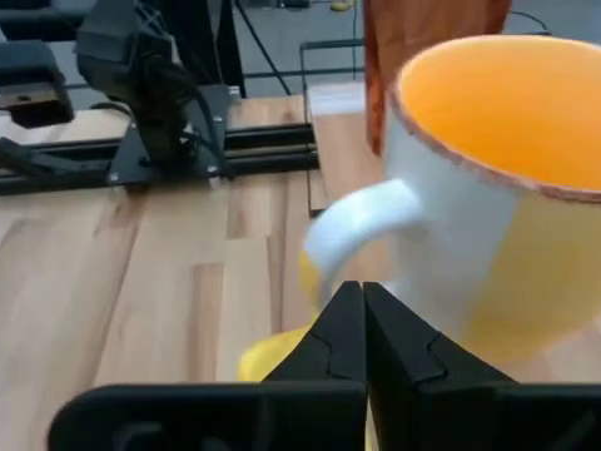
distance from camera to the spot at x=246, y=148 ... 50.6 cm.
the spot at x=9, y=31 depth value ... 74.3 cm.
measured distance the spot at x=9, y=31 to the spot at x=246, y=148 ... 55.6 cm.
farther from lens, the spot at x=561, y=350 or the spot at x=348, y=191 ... The spot at x=348, y=191.
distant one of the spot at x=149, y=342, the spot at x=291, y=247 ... The spot at x=291, y=247.
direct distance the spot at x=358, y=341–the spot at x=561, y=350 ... 14.3 cm.
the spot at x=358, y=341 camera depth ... 7.1 cm.
